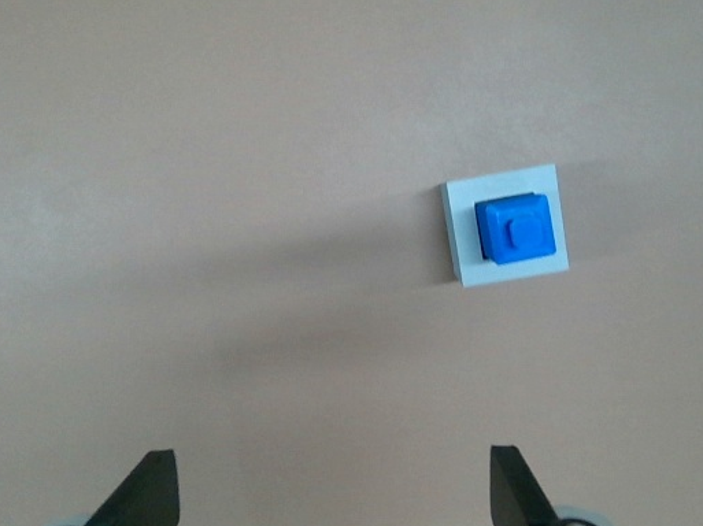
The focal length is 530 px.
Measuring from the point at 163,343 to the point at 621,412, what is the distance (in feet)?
1.579

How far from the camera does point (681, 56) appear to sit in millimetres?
480

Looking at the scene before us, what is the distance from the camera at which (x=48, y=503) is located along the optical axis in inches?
23.66

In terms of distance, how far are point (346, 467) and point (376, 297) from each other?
0.187 m

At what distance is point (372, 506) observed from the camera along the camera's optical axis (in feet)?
1.853

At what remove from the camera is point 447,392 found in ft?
1.780

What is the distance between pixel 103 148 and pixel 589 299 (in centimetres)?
51.4

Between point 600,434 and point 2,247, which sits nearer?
point 600,434

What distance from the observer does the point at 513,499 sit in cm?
11.5

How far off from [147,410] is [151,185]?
0.241 meters

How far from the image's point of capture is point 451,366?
53.9 centimetres

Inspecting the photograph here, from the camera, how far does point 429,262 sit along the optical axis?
0.528 metres

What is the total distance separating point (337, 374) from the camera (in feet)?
1.811

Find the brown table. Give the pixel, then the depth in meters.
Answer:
[202,140], 0.534 meters

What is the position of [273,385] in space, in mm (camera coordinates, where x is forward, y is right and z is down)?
(560, -82, 129)

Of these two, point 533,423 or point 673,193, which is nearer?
point 673,193

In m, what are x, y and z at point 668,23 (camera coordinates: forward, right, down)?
(0.478, 0.296, -0.224)

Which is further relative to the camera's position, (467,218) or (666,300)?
(666,300)
